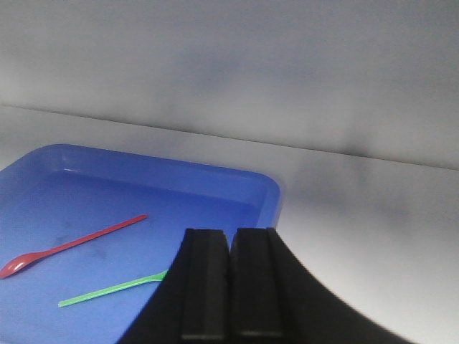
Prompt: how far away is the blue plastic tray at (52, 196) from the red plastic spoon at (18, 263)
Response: It's about 4.5 in.

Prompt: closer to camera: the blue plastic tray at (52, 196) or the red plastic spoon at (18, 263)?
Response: It's the red plastic spoon.

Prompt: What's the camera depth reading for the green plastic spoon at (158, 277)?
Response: The camera is 12.5 in from the green plastic spoon at (158, 277).

